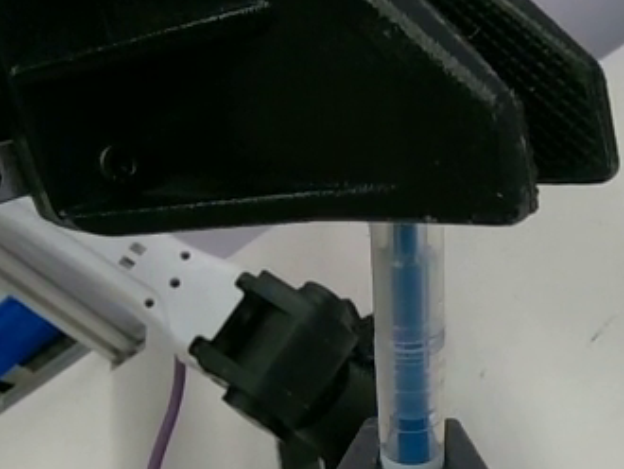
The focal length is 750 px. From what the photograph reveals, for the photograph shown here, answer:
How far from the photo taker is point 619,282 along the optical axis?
0.470 m

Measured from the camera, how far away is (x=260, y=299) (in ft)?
1.414

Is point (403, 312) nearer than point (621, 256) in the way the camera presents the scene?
Yes

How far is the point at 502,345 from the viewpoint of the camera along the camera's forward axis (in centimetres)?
50.0

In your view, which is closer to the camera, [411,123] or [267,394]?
[411,123]

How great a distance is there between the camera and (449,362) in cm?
52.0

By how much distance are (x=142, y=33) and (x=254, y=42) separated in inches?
0.93

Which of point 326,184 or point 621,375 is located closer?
point 326,184

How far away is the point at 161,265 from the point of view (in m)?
0.446

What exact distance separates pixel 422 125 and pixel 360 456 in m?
0.062

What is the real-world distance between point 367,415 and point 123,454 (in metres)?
0.312

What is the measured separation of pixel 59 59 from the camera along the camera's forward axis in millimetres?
113

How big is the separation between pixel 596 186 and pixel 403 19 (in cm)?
50.9

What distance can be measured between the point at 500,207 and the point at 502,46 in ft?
0.067

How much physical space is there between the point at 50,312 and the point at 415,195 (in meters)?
0.725

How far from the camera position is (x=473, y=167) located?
0.072 meters

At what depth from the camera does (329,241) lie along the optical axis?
2.285 ft

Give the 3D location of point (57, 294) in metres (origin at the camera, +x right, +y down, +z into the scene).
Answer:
(-0.239, 0.059, 0.747)

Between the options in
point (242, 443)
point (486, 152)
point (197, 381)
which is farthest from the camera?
point (197, 381)

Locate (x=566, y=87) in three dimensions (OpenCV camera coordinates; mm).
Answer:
(27, -16, 78)

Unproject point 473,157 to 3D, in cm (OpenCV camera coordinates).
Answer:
(1.6, -0.7, 7.2)

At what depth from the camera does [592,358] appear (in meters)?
0.446

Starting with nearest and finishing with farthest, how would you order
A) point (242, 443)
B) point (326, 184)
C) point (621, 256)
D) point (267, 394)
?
point (326, 184) → point (267, 394) → point (621, 256) → point (242, 443)
